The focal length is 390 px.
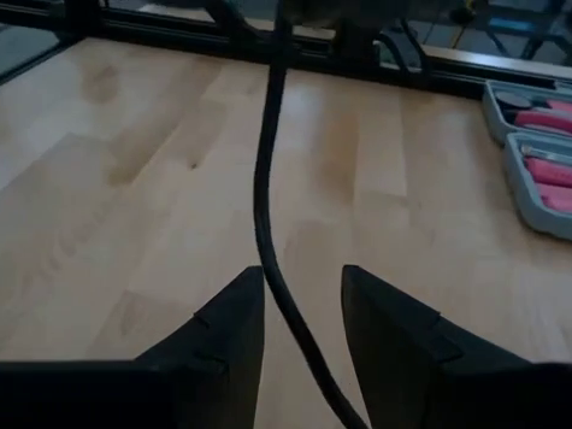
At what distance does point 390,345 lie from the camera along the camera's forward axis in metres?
0.072

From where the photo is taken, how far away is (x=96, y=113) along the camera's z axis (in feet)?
1.207

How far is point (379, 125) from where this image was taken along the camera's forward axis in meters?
0.409

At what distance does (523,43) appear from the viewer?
2.726 meters

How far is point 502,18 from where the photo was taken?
8.181ft

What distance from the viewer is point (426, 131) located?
0.411 meters

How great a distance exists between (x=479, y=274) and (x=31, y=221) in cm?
30.4

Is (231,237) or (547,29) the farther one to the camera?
(547,29)

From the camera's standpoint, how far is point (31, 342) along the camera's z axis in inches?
7.58

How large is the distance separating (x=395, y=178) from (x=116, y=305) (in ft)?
0.792

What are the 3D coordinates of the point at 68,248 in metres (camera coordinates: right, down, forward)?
(-0.139, 0.022, 0.241)

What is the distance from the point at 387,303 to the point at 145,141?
0.310 m

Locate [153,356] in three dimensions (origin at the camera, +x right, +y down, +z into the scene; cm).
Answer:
(-2.1, 2.2, 6.0)

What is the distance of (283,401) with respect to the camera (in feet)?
0.617

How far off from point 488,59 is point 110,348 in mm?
619

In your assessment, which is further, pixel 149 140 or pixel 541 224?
pixel 149 140

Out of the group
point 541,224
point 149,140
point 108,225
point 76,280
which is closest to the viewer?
point 76,280
